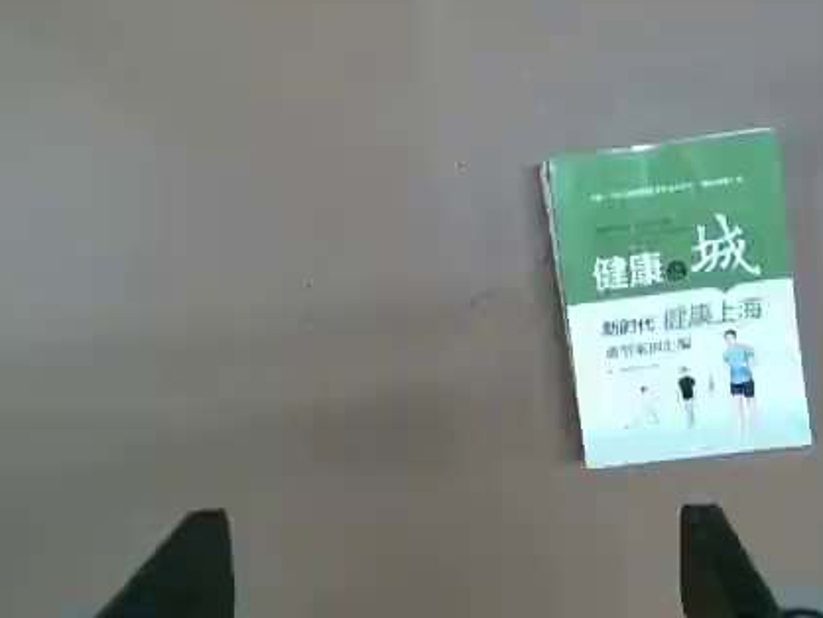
**How far left/right must the TCP travel to sit in line with the book (inches)? Count left as positive.**
-5.2

**What is the depth gap between the gripper fingertips and the book, along the approach direction only (inches)?**
16.6

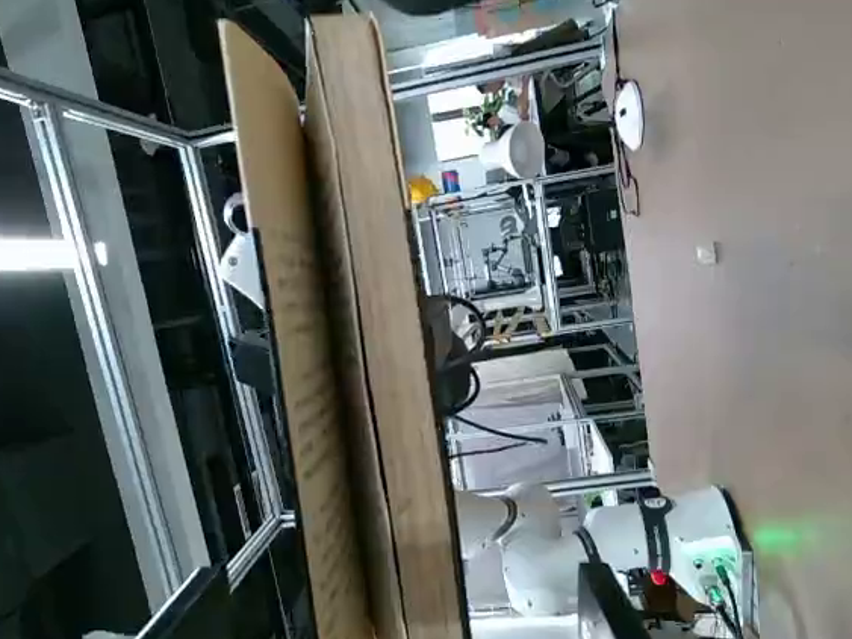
**How far left/right must the TCP travel to sit in line with the book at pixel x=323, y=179 (inches)? Positive means left.**
1.3

**What is the depth gap between the gripper fingertips and the book, along the approach direction only (inches)?**
2.6

